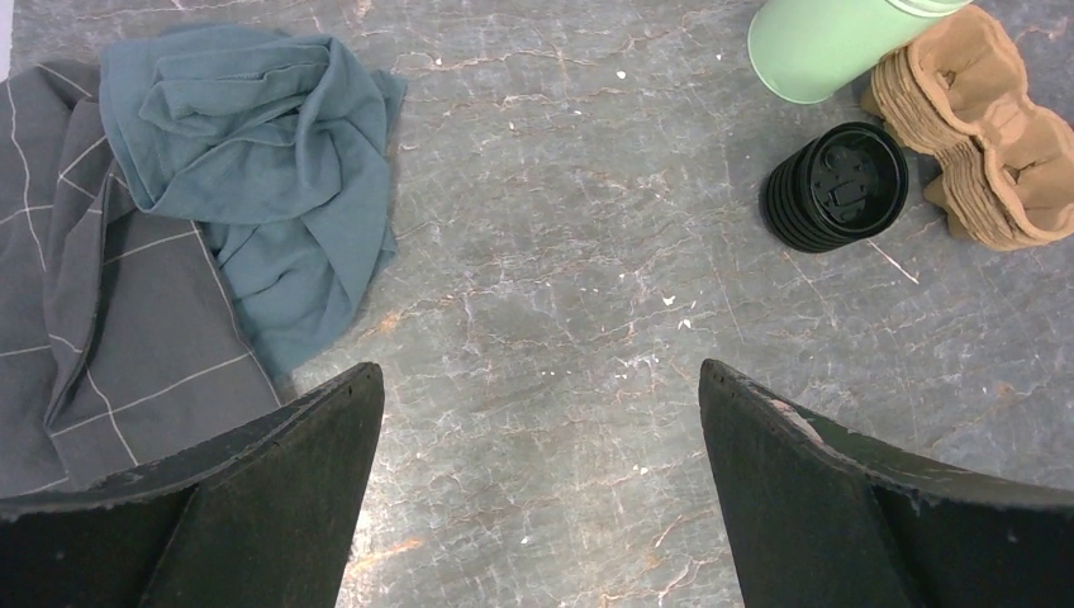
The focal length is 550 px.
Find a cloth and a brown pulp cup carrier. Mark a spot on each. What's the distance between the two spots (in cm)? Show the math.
Cloth: at (247, 113), depth ≈ 34.5 cm
Brown pulp cup carrier: at (1004, 205), depth ≈ 44.5 cm
Difference across the image ≈ 56.8 cm
Depth difference = 44.5 − 34.5 = 10.0 cm
Straight-line distance = √(difference across the image² + depth difference²) = √(56.8² + 10.0²) = 57.7 cm
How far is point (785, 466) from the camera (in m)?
0.10
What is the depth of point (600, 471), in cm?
44.4
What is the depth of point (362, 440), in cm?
13.2
